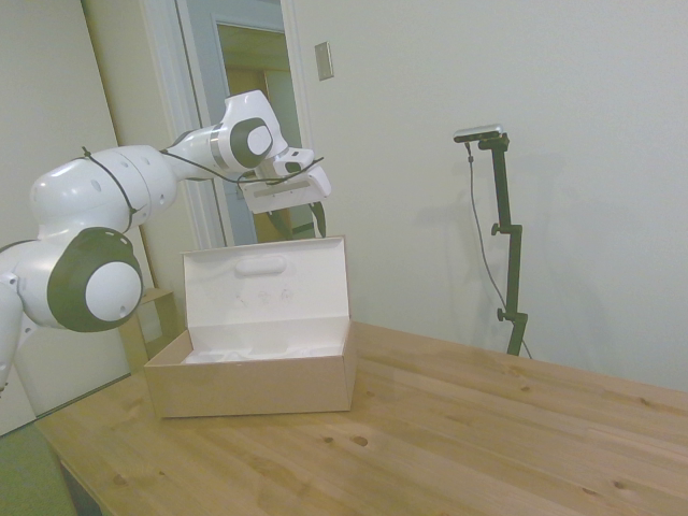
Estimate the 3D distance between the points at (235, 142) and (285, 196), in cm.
19.9
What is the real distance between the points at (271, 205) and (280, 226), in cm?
5.8
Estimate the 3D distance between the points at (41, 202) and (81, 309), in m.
0.146
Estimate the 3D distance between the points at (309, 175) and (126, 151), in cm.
37.1
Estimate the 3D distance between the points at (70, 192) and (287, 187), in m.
0.464
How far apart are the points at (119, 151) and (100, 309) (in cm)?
22.4
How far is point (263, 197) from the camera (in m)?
0.938
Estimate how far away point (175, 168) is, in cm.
76.4
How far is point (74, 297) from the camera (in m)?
0.448
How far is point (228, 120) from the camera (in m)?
0.768
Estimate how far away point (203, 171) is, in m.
0.807
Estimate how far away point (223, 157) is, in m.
0.763
